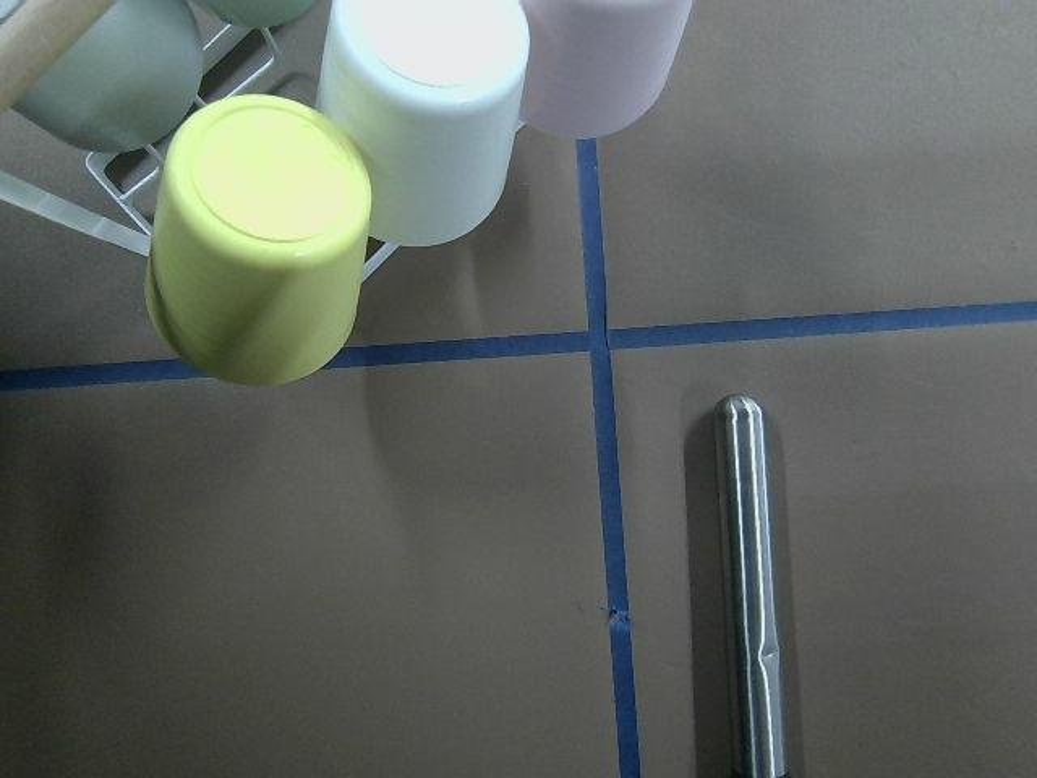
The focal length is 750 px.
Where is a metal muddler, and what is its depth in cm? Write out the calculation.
Position in the image: (757, 717)
Opposite edges: (726, 588), (773, 585)
Apparent size = sqrt((773 - 726)^2 + (588 - 585)^2) = 47 px
Actual size: about 2.1 cm
Distance from the camera = focal length * actual size / apparent size = 750 * 2.1 / 47 = 33.5 cm
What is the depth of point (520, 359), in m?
0.362
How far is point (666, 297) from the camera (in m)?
0.363
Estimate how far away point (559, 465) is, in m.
0.361
